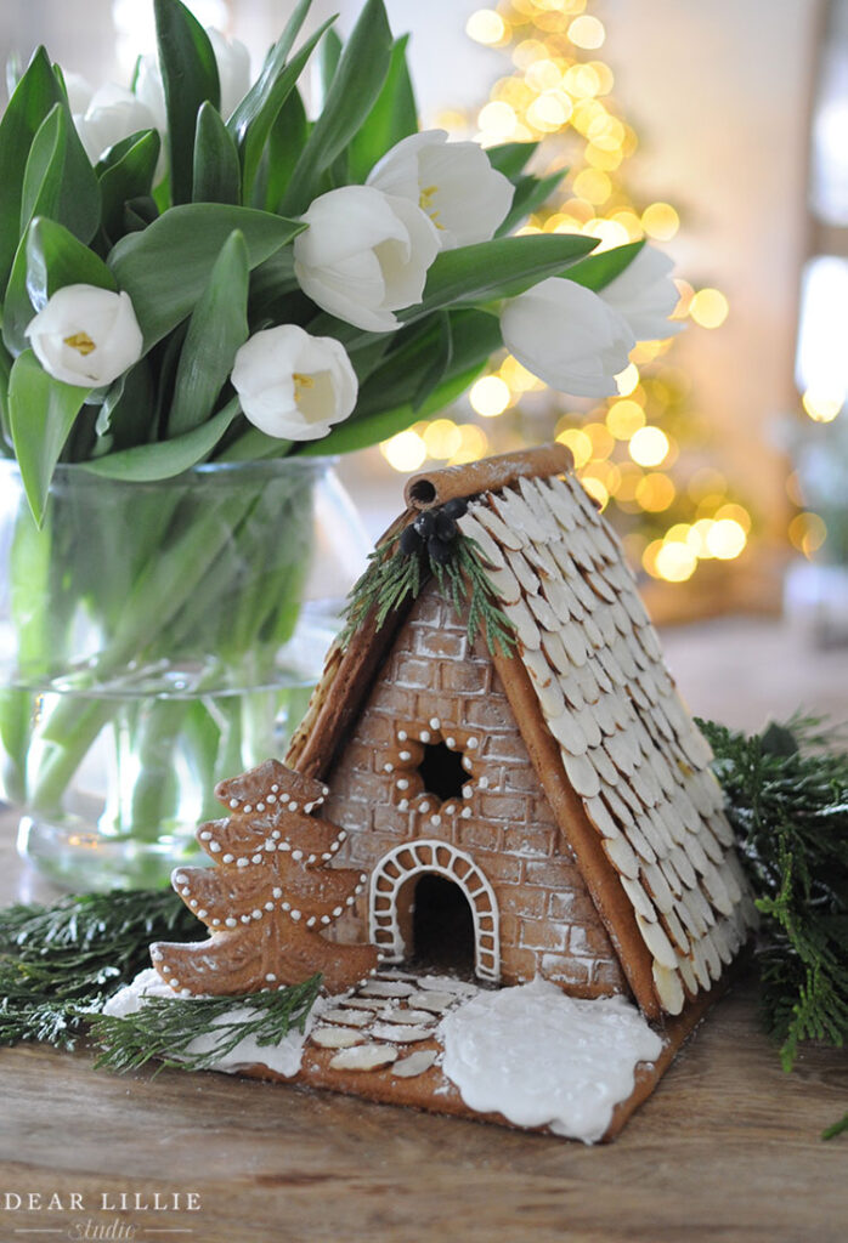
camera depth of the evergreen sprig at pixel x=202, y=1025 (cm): 65
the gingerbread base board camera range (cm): 62
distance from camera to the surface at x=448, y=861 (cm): 68
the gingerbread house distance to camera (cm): 67
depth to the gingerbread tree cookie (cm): 66
